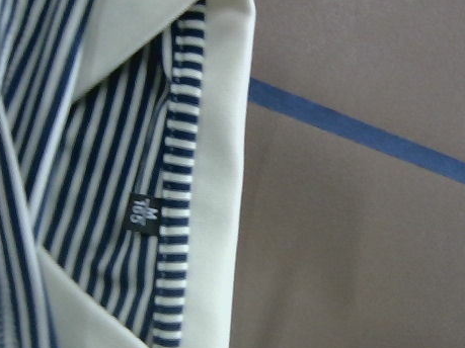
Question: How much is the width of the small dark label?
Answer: 0.012 m.

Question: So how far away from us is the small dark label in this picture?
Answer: 0.175 m.

